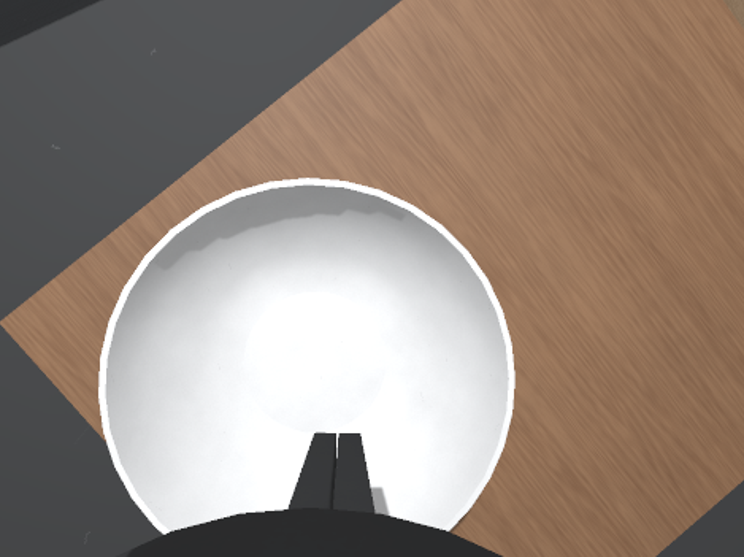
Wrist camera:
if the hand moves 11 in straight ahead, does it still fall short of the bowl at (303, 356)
No
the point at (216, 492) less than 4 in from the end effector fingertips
No
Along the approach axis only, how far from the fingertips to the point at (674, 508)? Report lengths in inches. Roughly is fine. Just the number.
5
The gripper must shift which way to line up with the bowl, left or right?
left
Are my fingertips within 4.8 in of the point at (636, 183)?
No
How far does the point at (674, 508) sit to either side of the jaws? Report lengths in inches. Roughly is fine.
8 to the right
